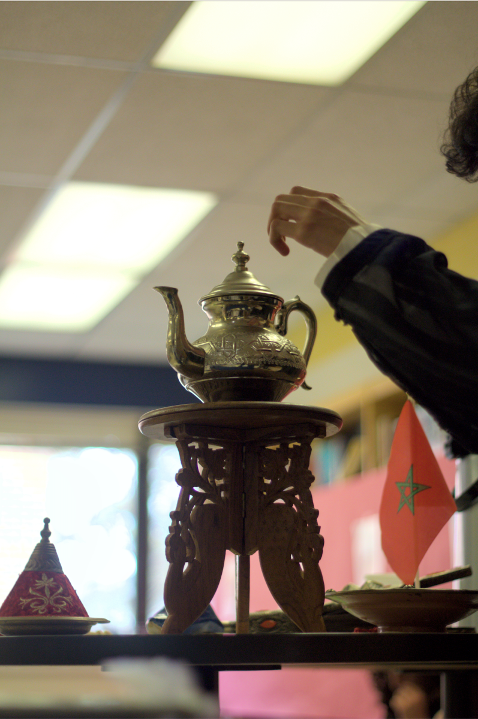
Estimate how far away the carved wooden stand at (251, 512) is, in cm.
273.2
